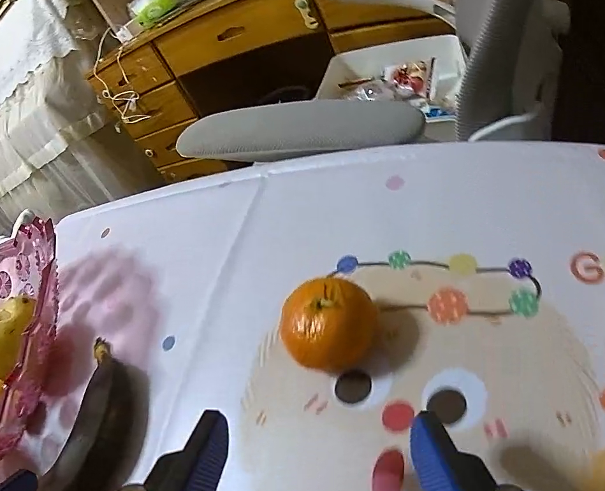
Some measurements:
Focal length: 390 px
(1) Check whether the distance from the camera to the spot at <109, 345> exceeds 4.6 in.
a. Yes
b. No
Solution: a
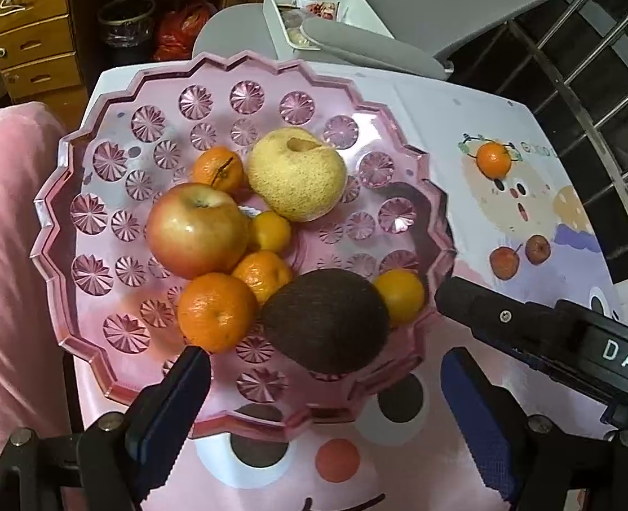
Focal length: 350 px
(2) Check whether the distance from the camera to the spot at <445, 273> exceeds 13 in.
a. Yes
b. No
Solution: b
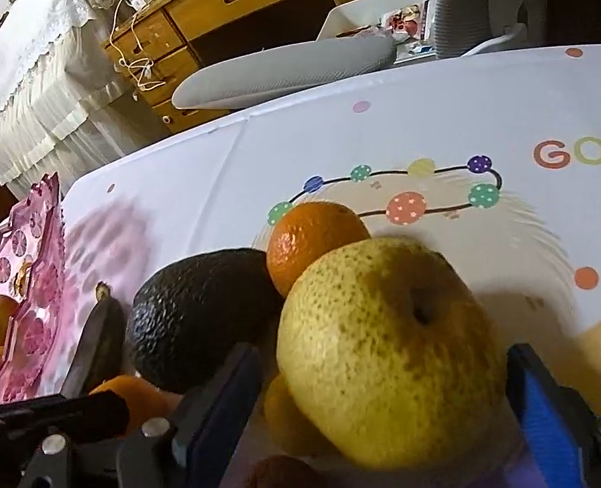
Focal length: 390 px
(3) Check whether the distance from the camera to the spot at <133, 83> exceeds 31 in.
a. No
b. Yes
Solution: b
